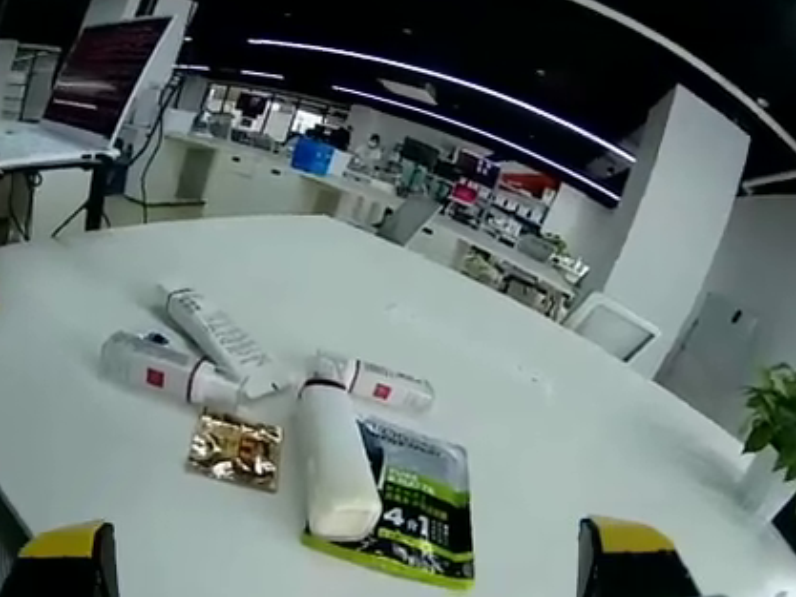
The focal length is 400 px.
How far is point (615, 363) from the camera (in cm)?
94.7
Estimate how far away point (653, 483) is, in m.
0.42
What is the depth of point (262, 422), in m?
0.31
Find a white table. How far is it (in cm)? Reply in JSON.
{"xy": [544, 466], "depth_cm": 38.5}
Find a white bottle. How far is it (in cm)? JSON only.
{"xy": [336, 460], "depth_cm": 24.2}
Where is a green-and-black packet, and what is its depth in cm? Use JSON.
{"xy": [415, 500], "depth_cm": 27.8}
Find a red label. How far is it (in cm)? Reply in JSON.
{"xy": [157, 374], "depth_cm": 28.6}
